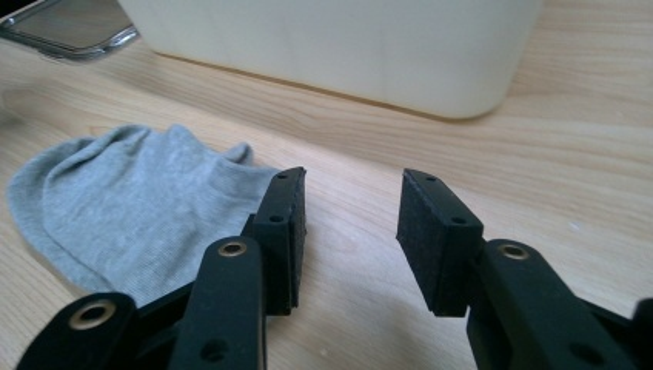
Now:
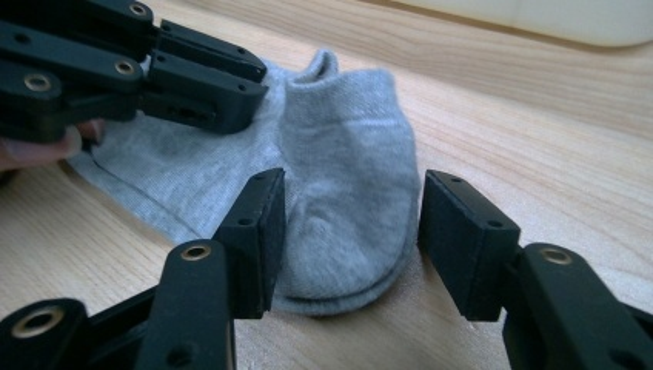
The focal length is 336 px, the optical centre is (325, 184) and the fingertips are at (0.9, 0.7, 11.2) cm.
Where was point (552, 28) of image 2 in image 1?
[412, 105]
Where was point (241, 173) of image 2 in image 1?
[155, 229]
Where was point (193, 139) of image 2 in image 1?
[126, 208]
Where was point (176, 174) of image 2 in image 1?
[103, 240]
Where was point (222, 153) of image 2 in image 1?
[143, 217]
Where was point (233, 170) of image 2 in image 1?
[150, 228]
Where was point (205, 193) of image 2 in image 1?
[126, 251]
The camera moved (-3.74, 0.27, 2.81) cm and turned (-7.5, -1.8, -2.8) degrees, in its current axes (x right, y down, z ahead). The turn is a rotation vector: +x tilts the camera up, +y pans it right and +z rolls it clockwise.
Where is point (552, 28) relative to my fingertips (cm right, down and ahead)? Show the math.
Match in image 1: (412, 105)
Lens distortion: small
Without the rotation = (412, 105) rotated by (7.5, 1.8, 2.8) degrees = (432, 61)
Disparity in x = 432 − 552 = -120 px
Pixels from centre = 432 − 325 = 107 px
Depth = (focal length × move right − pixels from centre × move ahead) ÷ disparity = (336 × (-3.74) − 107 × 2.81) ÷ (-120) = (-1256.64 − 300.67) ÷ (-120) = -1557.31 ÷ (-120) = 13.0 cm
Right of the camera = (x − centre x) × depth ÷ focal length = (552 − 325) × 13.0 ÷ 336 = 8.8 cm
Down from the camera = (y − centre y) × depth ÷ focal length = (28 − 184) × 13.0 ÷ 336 = -6.0 cm
From the fingertips = (right, down, depth) − fingertips = (8.8, -6.0, 13.0) − (0.9, 0.7, 11.2) = (7.9, -6.7, 1.8) cm
Between the fingers? no
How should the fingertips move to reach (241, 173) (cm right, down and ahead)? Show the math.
Match in image 1: (155, 229)
Lens distortion: small
Without the rotation = (155, 229) rotated by (7.5, 1.8, 2.8) degrees = (168, 177)
Disparity in x = 168 − 241 = -73 px
Pixels from centre = 168 − 325 = -157 px
Depth = (focal length × move right − pixels from centre × move ahead) ÷ disparity = (336 × (-3.74) − (-157) × 2.81) ÷ (-73) = (-1256.64 − (-441.17)) ÷ (-73) = -815.47 ÷ (-73) = 11.2 cm
Right of the camera = (x − centre x) × depth ÷ focal length = (241 − 325) × 11.2 ÷ 336 = -2.8 cm
Down from the camera = (y − centre y) × depth ÷ focal length = (173 − 184) × 11.2 ÷ 336 = -0.4 cm
From the fingertips = (right, down, depth) − fingertips = (-2.8, -0.4, 11.2) − (0.9, 0.7, 11.2) = (-3.7, -1.1, 0.0) cm
Between the fingers? maybe
